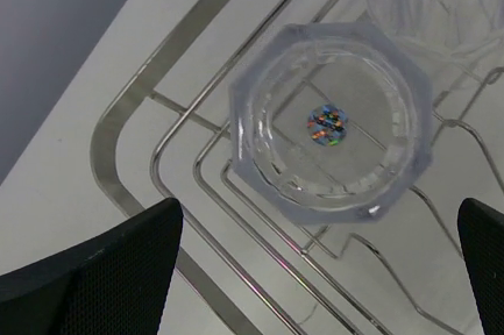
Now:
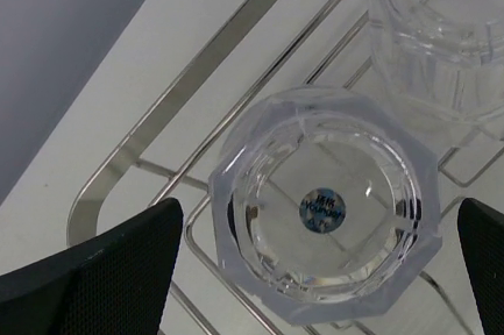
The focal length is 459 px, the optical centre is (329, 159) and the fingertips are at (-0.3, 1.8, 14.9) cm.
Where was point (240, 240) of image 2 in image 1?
[253, 151]
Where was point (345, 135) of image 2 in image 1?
[349, 58]
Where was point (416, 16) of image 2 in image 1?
out of view
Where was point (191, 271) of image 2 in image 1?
[207, 205]
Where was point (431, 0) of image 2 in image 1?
out of view
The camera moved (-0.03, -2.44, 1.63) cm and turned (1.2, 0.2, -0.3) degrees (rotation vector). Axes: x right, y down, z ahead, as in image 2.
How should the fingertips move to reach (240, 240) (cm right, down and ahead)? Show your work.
Same point in image 1: (253, 151)
Lens distortion: small
Without the rotation = (253, 151) rotated by (-1.2, -0.2, 0.3) degrees = (251, 160)
Shift in y = 160 - 240 = -80 px
Pixels from centre = 160 - 159 = 1 px
Depth = (focal length × move down - pixels from centre × move ahead) / shift = (459 × (-2.44) - 1 × 1.63) / (-80) = (-1119.96 - 1.63) / (-80) = -1121.59 / (-80) = 14.0 cm
Right of the camera = (x - centre x) × depth / focal length = (240 - 329) × 14.0 / 459 = -2.7 cm
Down from the camera = (y - centre y) × depth / focal length = (240 - 159) × 14.0 / 459 = 2.5 cm
From the fingertips = (right, down, depth) - fingertips = (-2.7, 2.5, 14.0) - (-0.3, 1.8, 14.9) = (-2.4, 0.7, -0.9) cm
Would the fingertips close on that exact spot? maybe
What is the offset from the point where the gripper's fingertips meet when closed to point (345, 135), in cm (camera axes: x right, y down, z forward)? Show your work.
Same point in image 1: (349, 58)
Lens distortion: small
Without the rotation = (349, 58) rotated by (-1.2, -0.2, 0.3) degrees = (348, 68)
Shift in y = 68 - 135 = -67 px
Pixels from centre = 68 - 159 = -91 px
Depth = (focal length × move down - pixels from centre × move ahead) / shift = (459 × (-2.44) - (-91) × 1.63) / (-67) = (-1119.96 - (-148.33)) / (-67) = -971.63 / (-67) = 14.5 cm
Right of the camera = (x - centre x) × depth / focal length = (345 - 329) × 14.5 / 459 = 0.5 cm
Down from the camera = (y - centre y) × depth / focal length = (135 - 159) × 14.5 / 459 = -0.8 cm
From the fingertips = (right, down, depth) - fingertips = (0.5, -0.8, 14.5) - (-0.3, 1.8, 14.9) = (0.8, -2.6, -0.4) cm
Would the fingertips close on that exact spot? no
